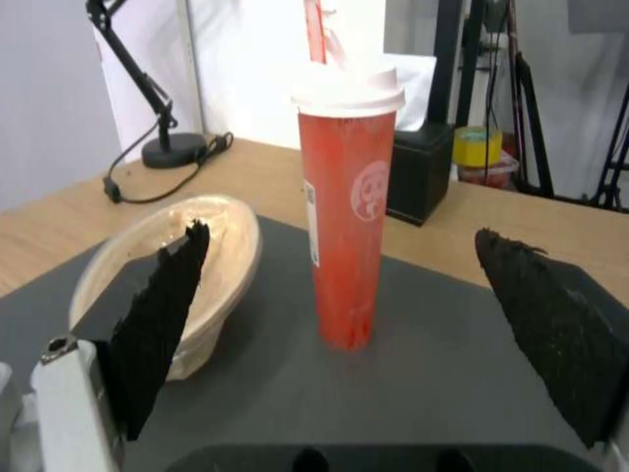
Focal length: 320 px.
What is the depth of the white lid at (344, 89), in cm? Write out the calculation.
Actual size ≈ 7.6 cm
Opposite edges: (295, 89), (403, 91)
Apparent size = sqrt((403 - 295)^2 + (91 - 89)^2) = 108 px
Distance = focal length * actual size / apparent size = 320 * 7.6 / 108 = 22.5 cm
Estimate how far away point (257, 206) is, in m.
0.549
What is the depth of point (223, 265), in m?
0.366
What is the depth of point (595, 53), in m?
2.100
